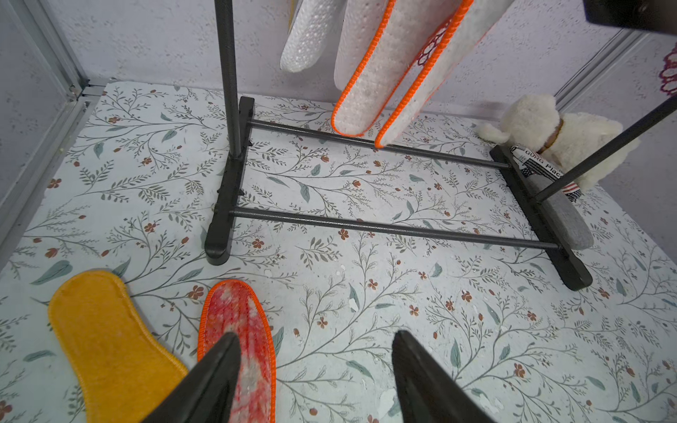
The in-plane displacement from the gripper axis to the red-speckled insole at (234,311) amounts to 9.9 cm left and 12.8 cm down.
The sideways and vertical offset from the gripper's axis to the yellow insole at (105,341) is 21.2 cm left and 12.5 cm down.
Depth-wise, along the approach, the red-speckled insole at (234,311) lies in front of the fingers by 12.7 cm.
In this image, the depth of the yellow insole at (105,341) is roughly 23.2 cm.
